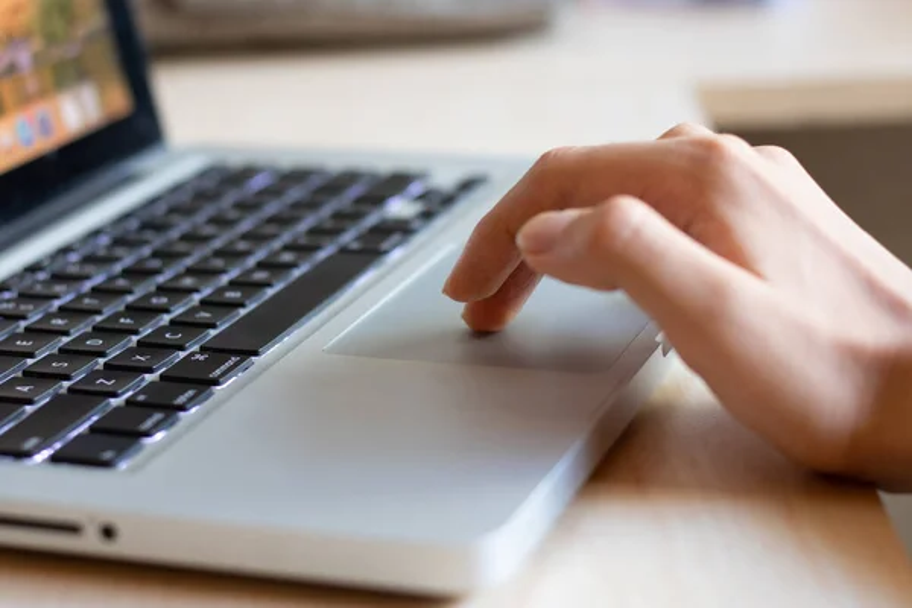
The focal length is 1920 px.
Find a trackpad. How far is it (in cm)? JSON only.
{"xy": [520, 345], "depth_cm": 52.2}
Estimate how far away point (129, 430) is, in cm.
48.1
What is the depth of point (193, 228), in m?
0.651
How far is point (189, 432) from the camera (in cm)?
48.3
